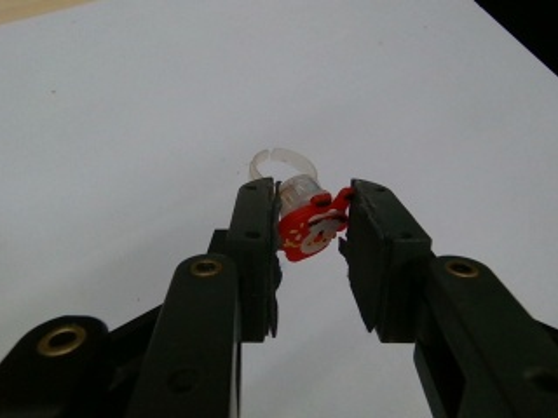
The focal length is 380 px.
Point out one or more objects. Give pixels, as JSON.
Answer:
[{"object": "small toy ring", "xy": [306, 215]}]

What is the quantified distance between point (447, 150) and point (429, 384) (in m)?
0.225

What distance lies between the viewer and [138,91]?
0.767 feet

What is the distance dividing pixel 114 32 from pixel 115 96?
0.054m

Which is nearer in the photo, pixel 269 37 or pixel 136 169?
pixel 136 169

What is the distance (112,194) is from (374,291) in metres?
0.163

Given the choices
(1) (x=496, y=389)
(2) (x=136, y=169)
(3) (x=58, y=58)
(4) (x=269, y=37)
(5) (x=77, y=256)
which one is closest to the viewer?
(1) (x=496, y=389)

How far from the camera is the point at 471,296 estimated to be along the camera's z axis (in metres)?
0.065

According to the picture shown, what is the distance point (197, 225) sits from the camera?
0.204 meters

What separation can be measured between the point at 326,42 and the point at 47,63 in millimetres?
190

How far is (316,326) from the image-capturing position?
0.193m

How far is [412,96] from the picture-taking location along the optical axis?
0.281 metres

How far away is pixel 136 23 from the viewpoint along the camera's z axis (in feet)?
0.845

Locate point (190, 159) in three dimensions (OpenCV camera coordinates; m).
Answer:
(-0.051, -0.029, 0.220)

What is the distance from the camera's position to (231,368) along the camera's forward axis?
0.172 feet

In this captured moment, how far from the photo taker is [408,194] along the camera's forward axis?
24.1 centimetres

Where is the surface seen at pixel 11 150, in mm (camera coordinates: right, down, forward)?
(-142, -31, 201)
